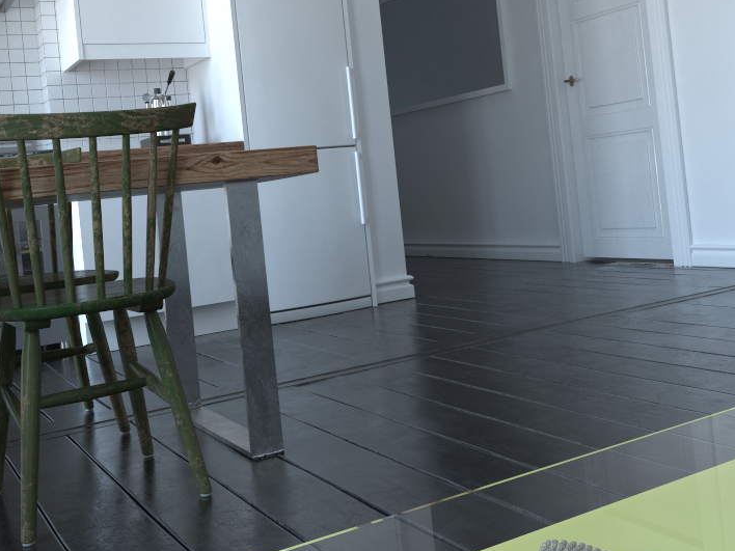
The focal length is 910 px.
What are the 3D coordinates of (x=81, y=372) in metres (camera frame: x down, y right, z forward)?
(0.29, -0.88, 2.88)

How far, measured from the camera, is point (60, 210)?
1775mm

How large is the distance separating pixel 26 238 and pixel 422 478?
8.77 feet

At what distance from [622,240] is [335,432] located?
3.49 metres

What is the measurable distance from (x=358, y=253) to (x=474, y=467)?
105 inches

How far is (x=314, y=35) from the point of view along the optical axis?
4397 millimetres

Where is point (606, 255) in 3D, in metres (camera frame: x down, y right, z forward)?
(-0.12, 1.45, 5.55)

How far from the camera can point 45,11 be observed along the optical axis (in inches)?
176

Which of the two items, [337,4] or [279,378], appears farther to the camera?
[337,4]

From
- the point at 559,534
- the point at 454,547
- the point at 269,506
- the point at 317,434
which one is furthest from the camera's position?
the point at 559,534

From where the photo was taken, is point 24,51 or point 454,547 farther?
point 454,547

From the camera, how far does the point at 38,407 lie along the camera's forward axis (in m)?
1.85

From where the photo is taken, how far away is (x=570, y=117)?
564 cm

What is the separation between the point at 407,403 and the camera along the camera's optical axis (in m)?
2.60

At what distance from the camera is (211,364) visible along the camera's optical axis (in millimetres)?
3510

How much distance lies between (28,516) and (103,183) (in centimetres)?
65

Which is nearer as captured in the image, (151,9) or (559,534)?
(151,9)

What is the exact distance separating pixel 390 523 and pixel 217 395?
5074 mm

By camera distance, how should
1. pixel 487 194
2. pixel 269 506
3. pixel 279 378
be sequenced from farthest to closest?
1. pixel 487 194
2. pixel 279 378
3. pixel 269 506

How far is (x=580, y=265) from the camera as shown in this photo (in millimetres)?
5532

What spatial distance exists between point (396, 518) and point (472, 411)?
5.43m

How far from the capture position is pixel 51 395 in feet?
6.62

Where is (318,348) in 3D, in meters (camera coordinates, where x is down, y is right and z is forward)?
(0.28, -0.19, 3.62)
